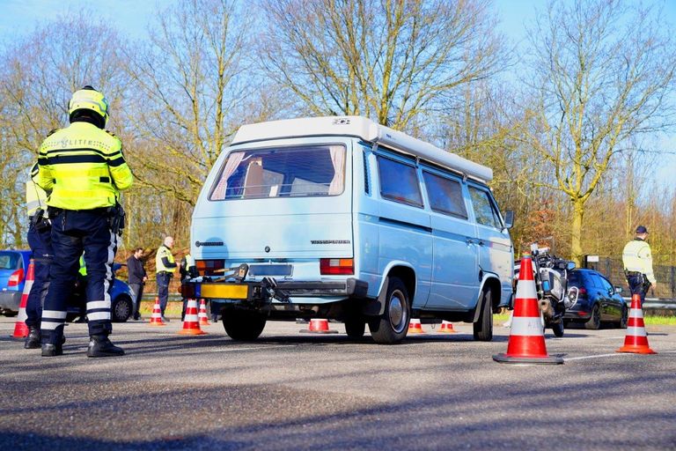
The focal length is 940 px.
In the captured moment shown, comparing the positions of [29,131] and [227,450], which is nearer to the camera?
[227,450]

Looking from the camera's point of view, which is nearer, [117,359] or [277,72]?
[117,359]

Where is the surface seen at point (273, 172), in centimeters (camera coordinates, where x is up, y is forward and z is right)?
(55, 960, -66)

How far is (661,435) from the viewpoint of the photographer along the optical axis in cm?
421

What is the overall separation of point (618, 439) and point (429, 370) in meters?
2.78

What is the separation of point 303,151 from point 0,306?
36.2ft

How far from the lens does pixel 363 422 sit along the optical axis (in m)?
4.41

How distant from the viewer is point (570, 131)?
1280 inches

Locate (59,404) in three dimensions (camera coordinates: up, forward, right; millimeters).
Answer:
(-930, 4855, -1446)

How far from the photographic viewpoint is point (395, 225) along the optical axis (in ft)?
31.6

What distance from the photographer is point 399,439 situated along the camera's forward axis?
156 inches

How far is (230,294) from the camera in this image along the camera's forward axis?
29.8ft

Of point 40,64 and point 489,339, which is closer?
point 489,339

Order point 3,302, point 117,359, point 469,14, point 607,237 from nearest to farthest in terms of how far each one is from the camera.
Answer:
point 117,359
point 3,302
point 469,14
point 607,237

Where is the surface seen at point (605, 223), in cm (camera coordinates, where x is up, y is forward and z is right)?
(9, 3903, 1114)

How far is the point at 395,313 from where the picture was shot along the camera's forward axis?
9789 mm

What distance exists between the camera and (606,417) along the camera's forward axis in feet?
15.3

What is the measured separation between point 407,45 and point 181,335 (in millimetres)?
17013

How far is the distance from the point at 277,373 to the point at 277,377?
0.72ft

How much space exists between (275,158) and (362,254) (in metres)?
1.48

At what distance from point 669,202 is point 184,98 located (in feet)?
111

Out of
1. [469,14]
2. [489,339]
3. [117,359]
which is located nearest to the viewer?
[117,359]

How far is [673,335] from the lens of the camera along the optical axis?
16641 millimetres
